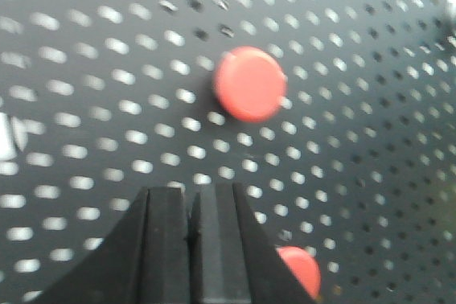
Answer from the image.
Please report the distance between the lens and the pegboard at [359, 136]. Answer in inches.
Roughly 10.6in from the viewpoint.
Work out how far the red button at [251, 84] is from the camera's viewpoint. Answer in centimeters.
Close to 21.2cm.
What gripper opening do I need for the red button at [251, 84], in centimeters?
4.1cm wide.
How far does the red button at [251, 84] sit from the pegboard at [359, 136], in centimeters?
Approximately 10.4cm.
